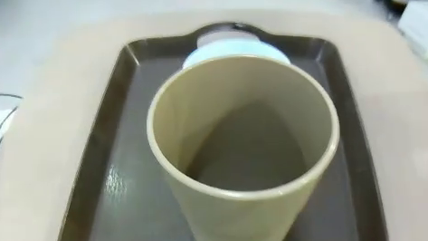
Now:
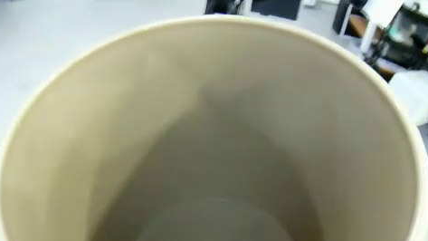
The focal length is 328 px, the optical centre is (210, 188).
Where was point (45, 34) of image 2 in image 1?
[53, 11]
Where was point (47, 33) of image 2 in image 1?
[55, 9]
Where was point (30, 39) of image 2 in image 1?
[38, 18]
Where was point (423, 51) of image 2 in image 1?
out of view
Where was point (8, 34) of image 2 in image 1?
[16, 18]
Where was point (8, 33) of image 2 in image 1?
[15, 16]
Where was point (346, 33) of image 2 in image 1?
out of view
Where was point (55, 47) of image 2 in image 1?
[65, 20]
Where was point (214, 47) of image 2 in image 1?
out of view
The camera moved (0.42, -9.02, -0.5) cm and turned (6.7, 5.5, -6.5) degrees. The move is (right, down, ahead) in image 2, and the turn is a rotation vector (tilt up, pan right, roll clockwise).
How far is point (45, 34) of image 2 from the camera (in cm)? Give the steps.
Same point in image 1: (53, 11)
Lens distortion: too large to triangulate
Depth ≈ 230.0 cm
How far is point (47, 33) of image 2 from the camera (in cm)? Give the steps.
Same point in image 1: (55, 9)
Lens distortion: too large to triangulate
Depth ≈ 230.1 cm
